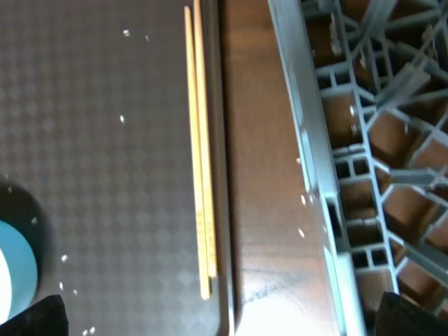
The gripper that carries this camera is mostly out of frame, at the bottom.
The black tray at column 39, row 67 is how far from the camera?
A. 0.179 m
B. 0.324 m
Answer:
B.
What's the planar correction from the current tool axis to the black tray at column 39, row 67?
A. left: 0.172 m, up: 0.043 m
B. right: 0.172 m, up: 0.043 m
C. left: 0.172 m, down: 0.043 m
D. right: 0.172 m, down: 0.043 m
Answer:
A.
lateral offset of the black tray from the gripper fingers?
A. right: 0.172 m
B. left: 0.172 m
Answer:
B.
